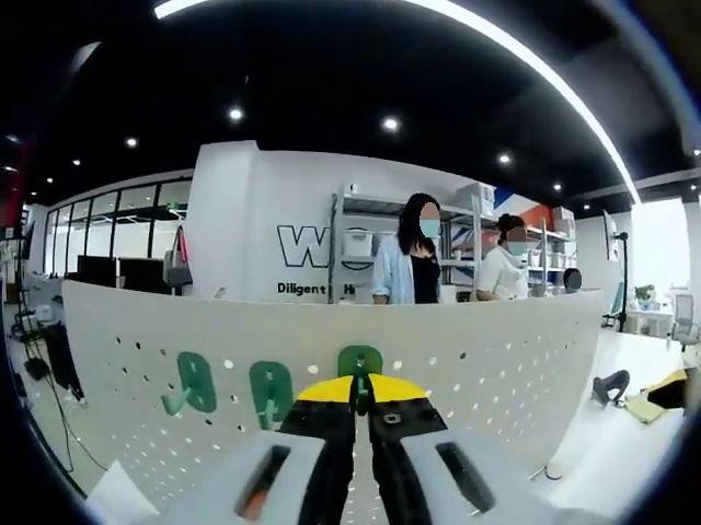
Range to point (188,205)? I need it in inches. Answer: Roughly 78.3 in.
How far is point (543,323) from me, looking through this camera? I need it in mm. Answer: Depth: 165 mm.
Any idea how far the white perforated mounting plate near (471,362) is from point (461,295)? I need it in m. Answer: roughly 2.825 m
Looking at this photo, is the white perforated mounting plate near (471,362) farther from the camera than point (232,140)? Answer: no
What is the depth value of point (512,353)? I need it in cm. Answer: 15.5 cm.
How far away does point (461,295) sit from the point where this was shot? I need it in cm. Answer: Close to 267.2 cm.
